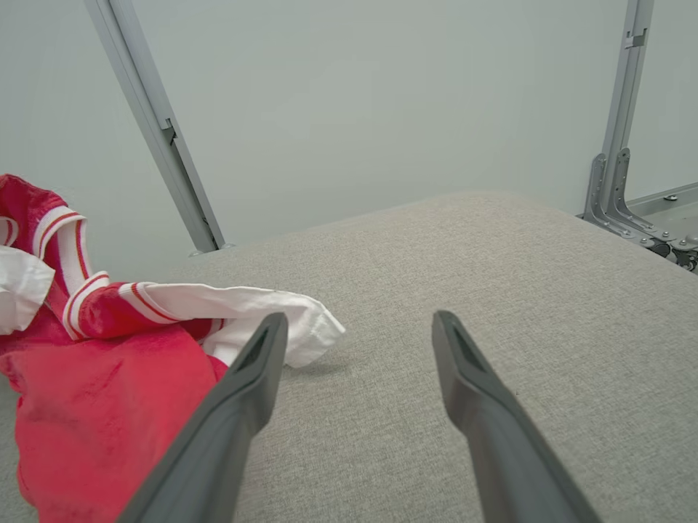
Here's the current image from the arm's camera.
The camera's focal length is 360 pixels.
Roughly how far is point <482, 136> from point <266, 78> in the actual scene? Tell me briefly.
About 48.2 centimeters apart.
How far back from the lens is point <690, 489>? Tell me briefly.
15.2 centimeters.
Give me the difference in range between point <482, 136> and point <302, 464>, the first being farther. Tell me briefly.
65.2 centimeters behind.
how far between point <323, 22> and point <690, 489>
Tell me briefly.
Around 77.7 centimeters.
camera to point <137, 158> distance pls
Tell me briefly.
It's roughly 70.8 centimeters from the lens.
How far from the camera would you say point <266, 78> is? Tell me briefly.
About 69.5 centimeters.
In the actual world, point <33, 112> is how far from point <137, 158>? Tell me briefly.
roughly 17.6 centimeters
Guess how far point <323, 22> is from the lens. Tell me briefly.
It's roughly 67.4 centimeters from the lens.
